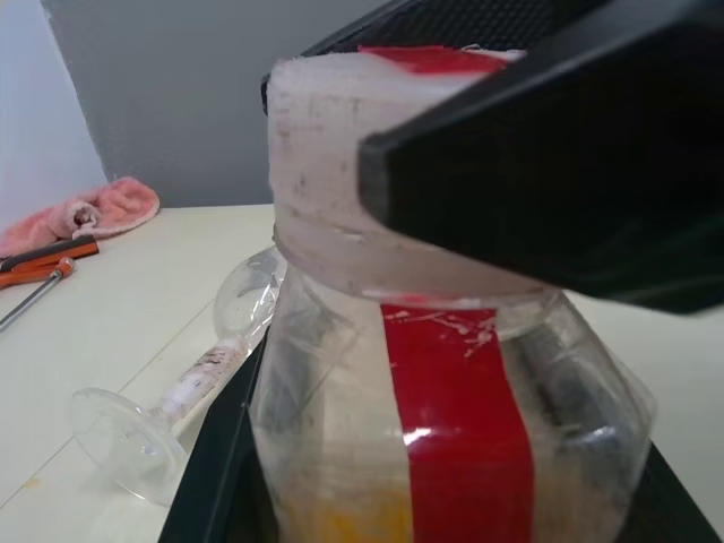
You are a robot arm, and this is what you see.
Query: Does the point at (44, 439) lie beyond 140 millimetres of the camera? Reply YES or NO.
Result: YES.
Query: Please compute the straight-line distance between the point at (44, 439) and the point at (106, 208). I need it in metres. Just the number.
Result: 0.486
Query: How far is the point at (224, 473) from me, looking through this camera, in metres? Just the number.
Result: 0.057
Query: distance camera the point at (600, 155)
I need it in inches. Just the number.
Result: 1.8
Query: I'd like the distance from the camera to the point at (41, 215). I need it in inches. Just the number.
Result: 27.4
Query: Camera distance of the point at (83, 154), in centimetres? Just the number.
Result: 78.2
